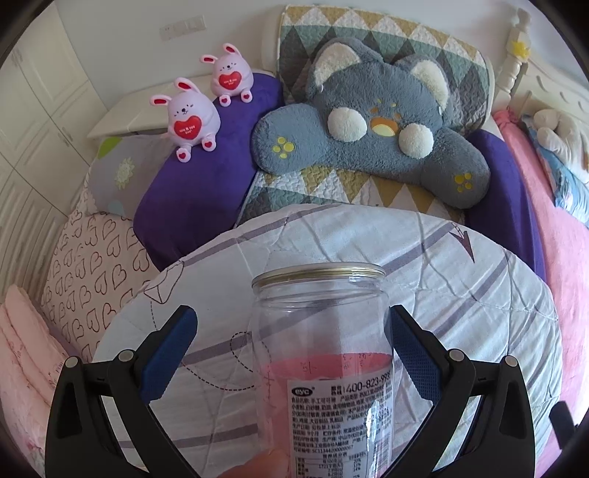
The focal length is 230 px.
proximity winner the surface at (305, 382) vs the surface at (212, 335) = surface at (305, 382)
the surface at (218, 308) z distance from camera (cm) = 14.5
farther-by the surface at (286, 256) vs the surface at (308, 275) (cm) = 7.0
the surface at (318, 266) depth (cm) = 8.7
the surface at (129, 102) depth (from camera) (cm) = 86.6
